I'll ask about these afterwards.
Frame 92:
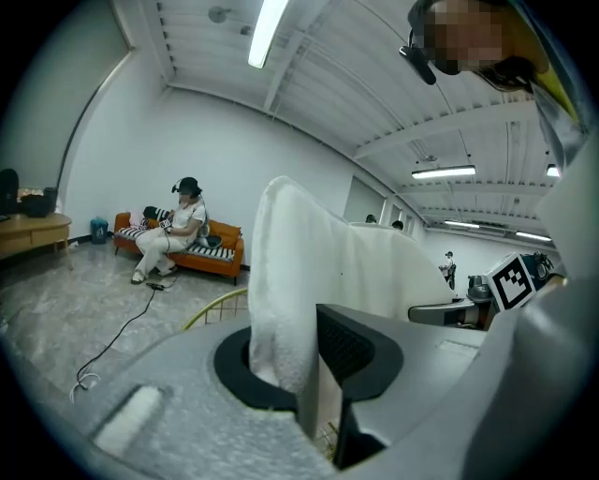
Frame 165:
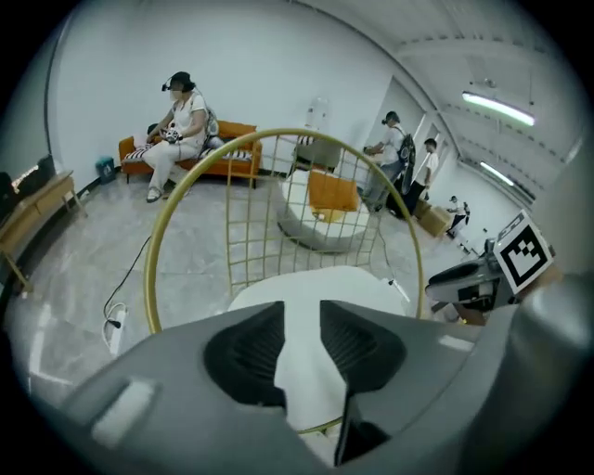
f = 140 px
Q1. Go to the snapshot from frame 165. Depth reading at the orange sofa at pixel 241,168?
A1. 1.41 meters

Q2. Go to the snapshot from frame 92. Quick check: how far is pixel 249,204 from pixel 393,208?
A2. 4.06 meters

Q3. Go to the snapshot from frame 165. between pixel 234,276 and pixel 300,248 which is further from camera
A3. Pixel 300,248

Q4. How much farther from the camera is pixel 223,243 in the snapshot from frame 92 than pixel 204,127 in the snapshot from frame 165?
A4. 0.79 meters

